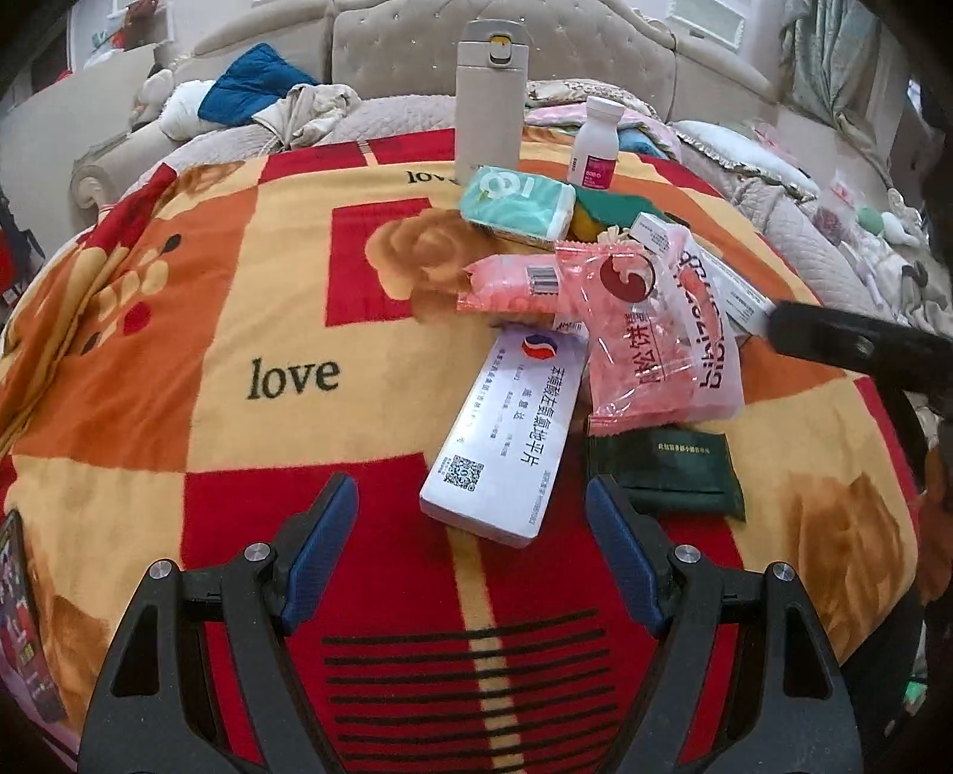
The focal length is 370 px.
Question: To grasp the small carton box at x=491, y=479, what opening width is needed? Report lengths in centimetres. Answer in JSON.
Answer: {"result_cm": 4.5}

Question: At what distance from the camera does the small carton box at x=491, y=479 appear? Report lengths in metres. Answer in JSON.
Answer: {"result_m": 0.134}

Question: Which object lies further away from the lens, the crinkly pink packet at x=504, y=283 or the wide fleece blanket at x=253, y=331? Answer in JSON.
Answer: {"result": "wide fleece blanket"}

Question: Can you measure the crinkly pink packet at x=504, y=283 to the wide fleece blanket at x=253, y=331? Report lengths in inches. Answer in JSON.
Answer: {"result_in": 6.1}

